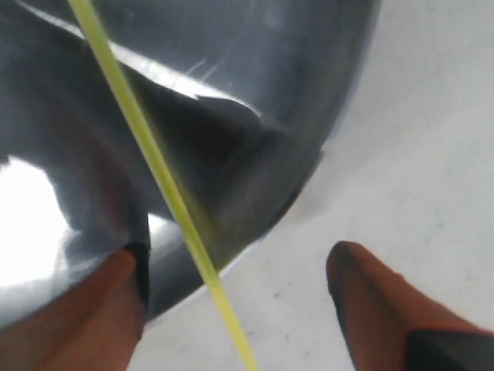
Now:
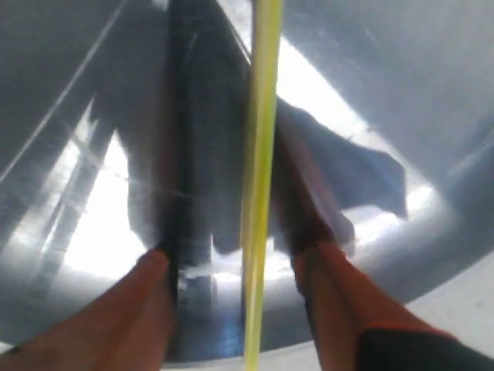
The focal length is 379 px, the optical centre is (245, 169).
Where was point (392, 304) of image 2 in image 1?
on the gripper
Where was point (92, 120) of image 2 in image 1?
out of view
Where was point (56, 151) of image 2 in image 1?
out of view
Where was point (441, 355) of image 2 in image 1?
on the gripper
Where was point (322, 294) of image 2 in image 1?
on the gripper
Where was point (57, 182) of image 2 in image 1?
out of view
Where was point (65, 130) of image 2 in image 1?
out of view
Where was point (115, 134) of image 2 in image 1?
out of view
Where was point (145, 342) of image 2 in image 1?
on the gripper
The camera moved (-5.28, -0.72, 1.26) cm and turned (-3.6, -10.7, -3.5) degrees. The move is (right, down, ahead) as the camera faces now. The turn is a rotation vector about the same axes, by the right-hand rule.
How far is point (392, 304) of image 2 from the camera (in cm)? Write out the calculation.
Same point in image 1: it moves with the camera, so can't triangulate
Depth by eye ≈ 8.3 cm
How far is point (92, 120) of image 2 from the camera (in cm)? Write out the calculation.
Same point in image 1: out of view, so can't triangulate
Depth by eye ≈ 10.7 cm
